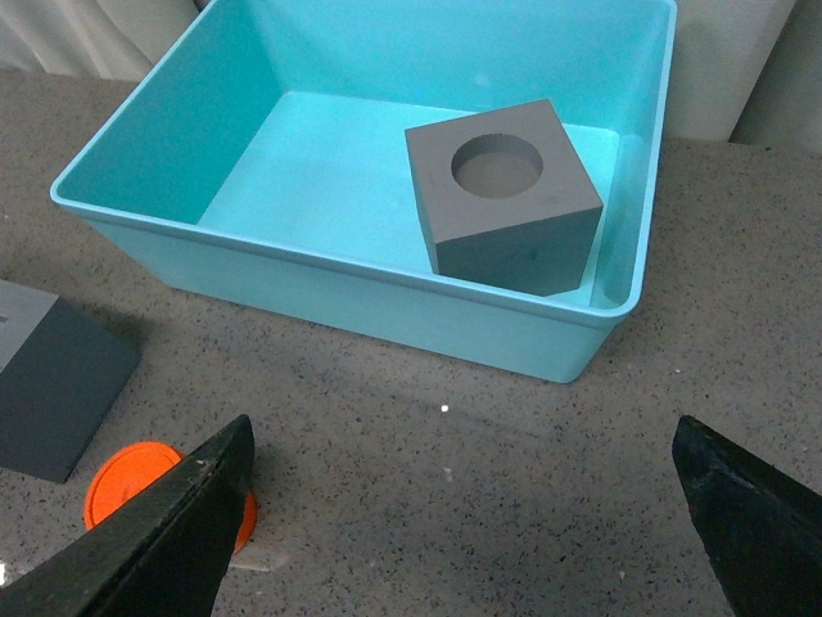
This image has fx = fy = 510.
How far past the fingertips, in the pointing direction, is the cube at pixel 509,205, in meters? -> Around 0.186 meters forward.
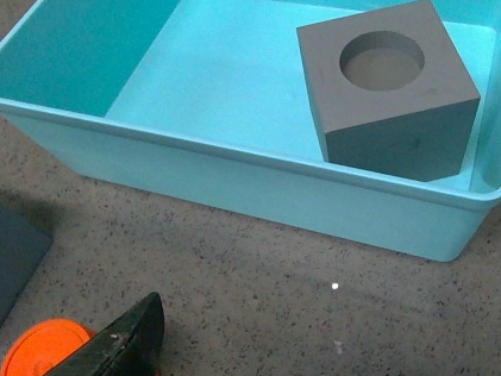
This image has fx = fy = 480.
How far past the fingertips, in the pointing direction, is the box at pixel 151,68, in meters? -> Around 0.344 meters forward.
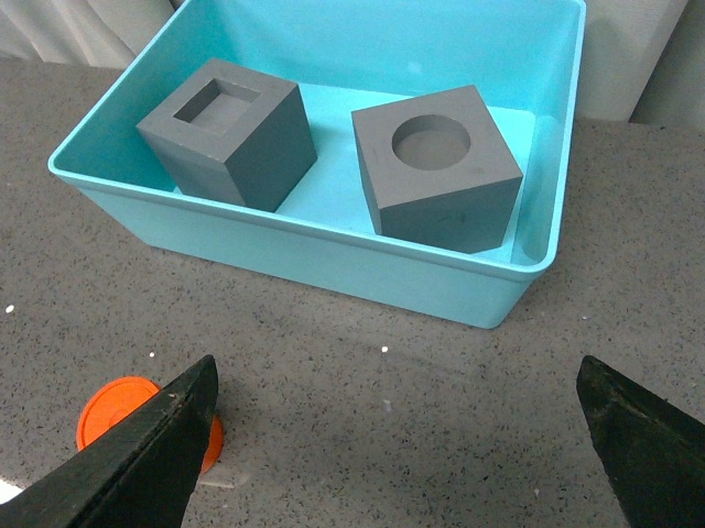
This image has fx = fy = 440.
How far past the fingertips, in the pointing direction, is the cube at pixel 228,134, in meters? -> Around 0.239 meters forward.
